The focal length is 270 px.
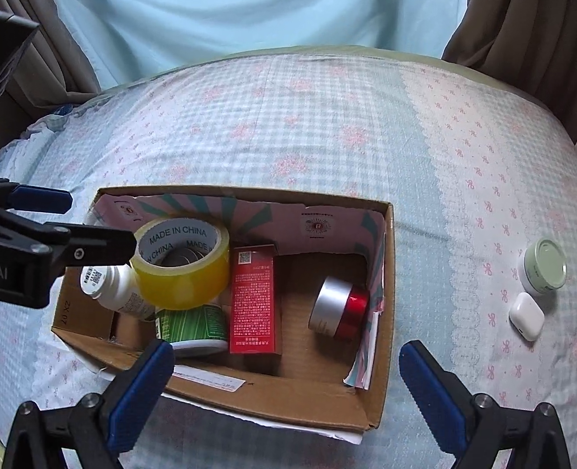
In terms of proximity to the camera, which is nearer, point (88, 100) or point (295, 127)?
point (295, 127)

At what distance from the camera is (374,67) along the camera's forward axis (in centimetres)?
44.5

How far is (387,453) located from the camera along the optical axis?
184 mm

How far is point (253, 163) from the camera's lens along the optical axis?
0.362 meters

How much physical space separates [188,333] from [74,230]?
0.145 m

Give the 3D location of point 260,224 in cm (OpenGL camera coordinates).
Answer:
(-2.6, 0.9, -25.0)

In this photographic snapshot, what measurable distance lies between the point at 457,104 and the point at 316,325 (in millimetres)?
469

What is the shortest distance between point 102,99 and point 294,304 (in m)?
0.816

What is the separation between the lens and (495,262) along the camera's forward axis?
0.256 m

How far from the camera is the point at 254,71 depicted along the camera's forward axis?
477 mm

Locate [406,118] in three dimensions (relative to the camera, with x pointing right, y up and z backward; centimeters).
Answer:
(18.9, 19.3, -37.4)

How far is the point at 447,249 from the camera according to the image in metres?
0.274

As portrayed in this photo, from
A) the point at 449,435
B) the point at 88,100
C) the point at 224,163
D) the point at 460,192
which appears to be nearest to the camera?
the point at 449,435

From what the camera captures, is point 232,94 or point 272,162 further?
point 232,94

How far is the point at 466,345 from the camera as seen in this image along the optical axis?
0.736ft

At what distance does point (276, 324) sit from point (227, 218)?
0.367 ft

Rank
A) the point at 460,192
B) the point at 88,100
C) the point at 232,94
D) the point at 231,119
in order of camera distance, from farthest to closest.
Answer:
the point at 88,100
the point at 232,94
the point at 231,119
the point at 460,192

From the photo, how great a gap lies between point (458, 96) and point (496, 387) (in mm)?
496

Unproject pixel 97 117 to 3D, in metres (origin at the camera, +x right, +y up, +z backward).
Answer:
(-0.513, 0.342, -0.544)

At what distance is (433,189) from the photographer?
12.16 inches

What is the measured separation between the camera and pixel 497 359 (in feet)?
0.681

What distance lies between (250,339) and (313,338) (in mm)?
67
